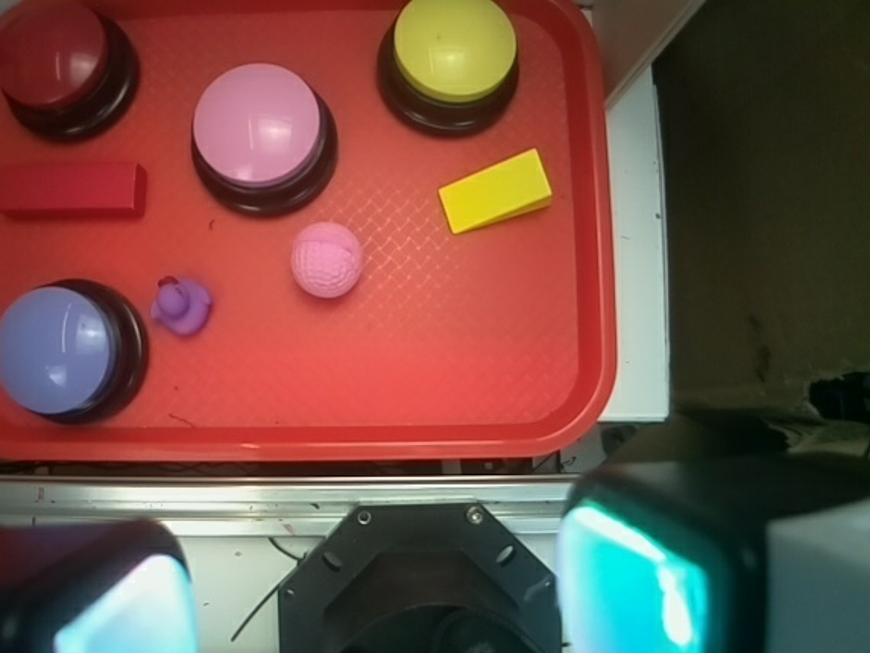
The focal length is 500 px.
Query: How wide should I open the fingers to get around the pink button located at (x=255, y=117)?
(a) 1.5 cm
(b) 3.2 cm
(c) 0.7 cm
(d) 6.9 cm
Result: d
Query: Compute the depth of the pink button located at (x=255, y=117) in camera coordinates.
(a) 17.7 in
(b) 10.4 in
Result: b
